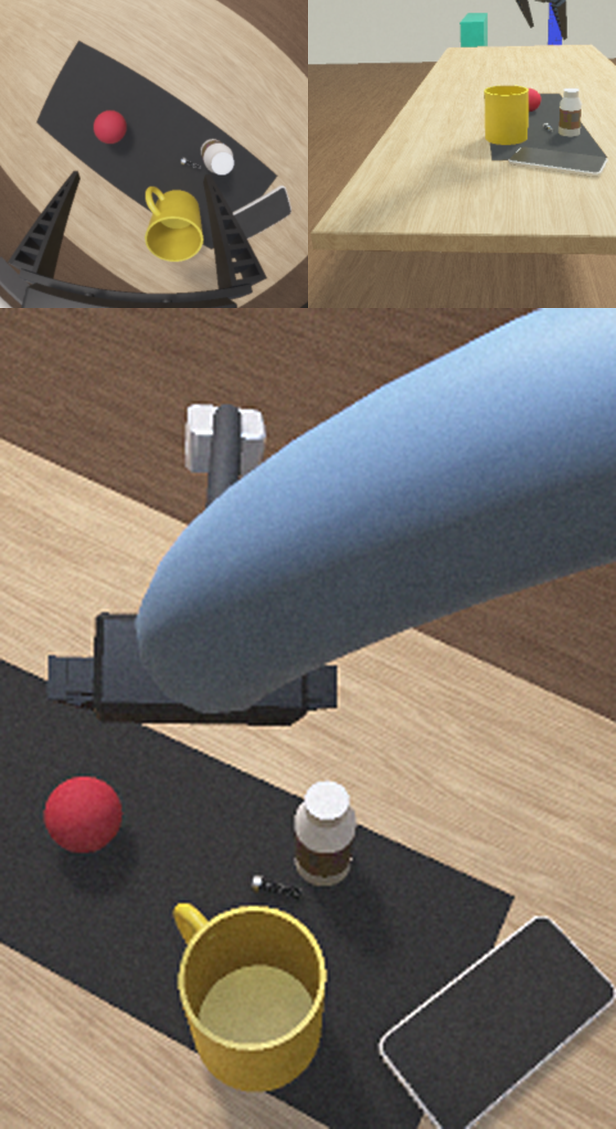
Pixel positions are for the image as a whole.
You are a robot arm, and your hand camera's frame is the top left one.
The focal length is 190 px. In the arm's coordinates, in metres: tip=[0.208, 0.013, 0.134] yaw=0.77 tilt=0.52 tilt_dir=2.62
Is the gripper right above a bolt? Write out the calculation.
Bolt: pixel (190, 164)
Where the gripper would land: (165, 143)
Offset right in the image ≈ 0.046 m
Offset up in the image ≈ -0.033 m
Image right, in the arm's axes = (cos(yaw), sin(yaw)) = (cos(0.77), sin(0.77)) = (0.718, 0.696)
Image up, in the arm's axes = (-sin(yaw), cos(yaw)) = (-0.696, 0.718)
Move = offset right · image right + offset up · image up = 0.046 · (0.718, 0.696) + (-0.033) · (-0.696, 0.718) = (0.056, 0.008) m
New position = tip + move = (0.208, 0.013) + (0.056, 0.008) = (0.264, 0.021) m
Distance to move = √(0.056² + 0.008²) = 0.057 m
Lined up (within 0.02 m)? 0.057 ≥ 0.02, so no
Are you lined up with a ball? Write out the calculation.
Ball: pixel (109, 127)
Where the gripper would land: (165, 143)
Offset right in the image ≈ -0.082 m
Offset up in the image ≈ 0.029 m
Image right, in the arm's axes = (cos(yaw), sin(yaw)) = (cos(0.77), sin(0.77)) = (0.718, 0.696)
Image up, in the arm's axes = (-sin(yaw), cos(yaw)) = (-0.696, 0.718)
Move = offset right · image right + offset up · image up = -0.082 · (0.718, 0.696) + 0.029 · (-0.696, 0.718) = (-0.079, -0.036) m
New position = tip + move = (0.208, 0.013) + (-0.079, -0.036) = (0.129, -0.023) m
Distance to move = √((-0.079)² + (-0.036)²) = 0.087 m
Lined up (within 0.02 m)? 0.087 ≥ 0.02, so no
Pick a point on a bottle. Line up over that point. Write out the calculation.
Bottle: pixel (219, 159)
Where the gripper would land: (165, 143)
Offset right in the image ≈ 0.081 m
Offset up in the image ≈ -0.004 m
Image right, in the arm's axes = (cos(yaw), sin(yaw)) = (cos(0.77), sin(0.77)) = (0.718, 0.696)
Image up, in the arm's axes = (-sin(yaw), cos(yaw)) = (-0.696, 0.718)
Move = offset right · image right + offset up · image up = 0.081 · (0.718, 0.696) + (-0.004) · (-0.696, 0.718) = (0.061, 0.054) m
New position = tip + move = (0.208, 0.013) + (0.061, 0.054) = (0.269, 0.067) m
Distance to move = √(0.061² + 0.054²) = 0.081 m
Already lined up (within 0.02 m)? 0.081 ≥ 0.02, so no
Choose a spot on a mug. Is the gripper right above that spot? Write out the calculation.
Mug: pixel (173, 232)
Where the gripper would land: (165, 143)
Offset right in the image ≈ 0.027 m
Offset up in the image ≈ -0.171 m
Image right, in the arm's axes = (cos(yaw), sin(yaw)) = (cos(0.77), sin(0.77)) = (0.718, 0.696)
Image up, in the arm's axes = (-sin(yaw), cos(yaw)) = (-0.696, 0.718)
Move = offset right · image right + offset up · image up = 0.027 · (0.718, 0.696) + (-0.171) · (-0.696, 0.718) = (0.138, -0.104) m
New position = tip + move = (0.208, 0.013) + (0.138, -0.104) = (0.346, -0.091) m
Distance to move = √(0.138² + (-0.104)²) = 0.173 m
Lined up (within 0.02 m)? 0.173 ≥ 0.02, so no
